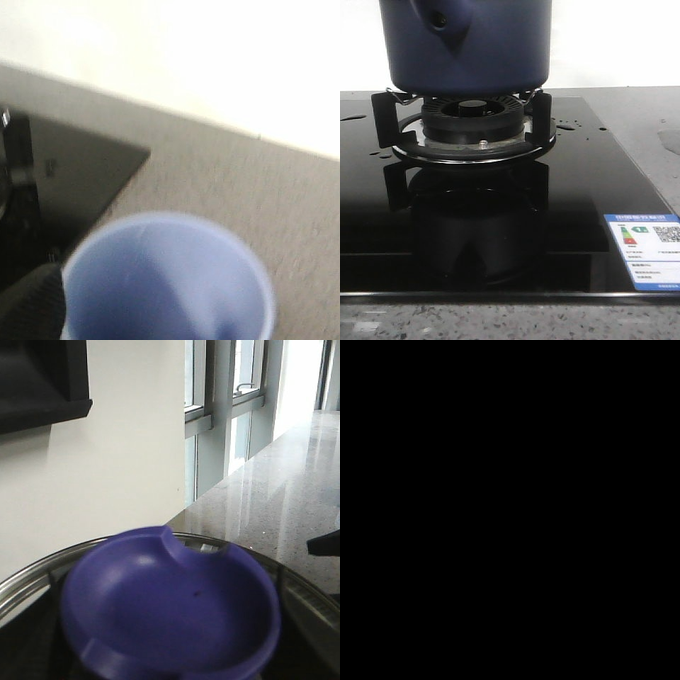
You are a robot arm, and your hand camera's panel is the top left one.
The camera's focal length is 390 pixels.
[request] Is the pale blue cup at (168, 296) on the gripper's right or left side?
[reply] Left
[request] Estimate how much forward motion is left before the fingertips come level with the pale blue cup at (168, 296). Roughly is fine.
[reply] 8 cm
